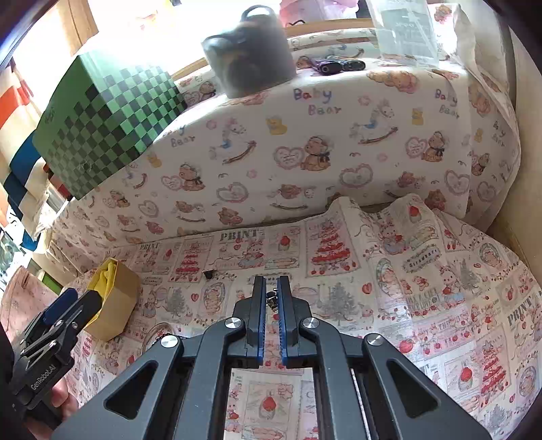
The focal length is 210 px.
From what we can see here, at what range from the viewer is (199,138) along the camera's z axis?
0.573 ft

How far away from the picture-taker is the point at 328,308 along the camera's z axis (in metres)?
0.161

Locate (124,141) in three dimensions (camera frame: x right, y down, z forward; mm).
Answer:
(-137, -81, 146)

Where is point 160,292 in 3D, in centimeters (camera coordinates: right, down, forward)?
(-14.1, 8.2, 22.9)

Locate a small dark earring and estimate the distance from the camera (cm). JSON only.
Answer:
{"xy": [208, 274], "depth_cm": 22.6}

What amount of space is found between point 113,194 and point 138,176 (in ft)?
0.223

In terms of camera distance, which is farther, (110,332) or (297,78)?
(110,332)

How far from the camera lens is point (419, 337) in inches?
4.66

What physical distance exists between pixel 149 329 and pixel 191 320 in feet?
0.219

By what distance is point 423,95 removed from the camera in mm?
117

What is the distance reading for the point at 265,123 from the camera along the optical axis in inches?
6.42

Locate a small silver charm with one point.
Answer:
(271,298)

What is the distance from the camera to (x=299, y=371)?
134 millimetres

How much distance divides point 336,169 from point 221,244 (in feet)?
0.539

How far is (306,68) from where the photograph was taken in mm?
186

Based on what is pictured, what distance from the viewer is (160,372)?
0.047m

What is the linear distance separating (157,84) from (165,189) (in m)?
0.136

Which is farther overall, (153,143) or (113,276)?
(113,276)

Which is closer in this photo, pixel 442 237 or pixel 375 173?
pixel 442 237
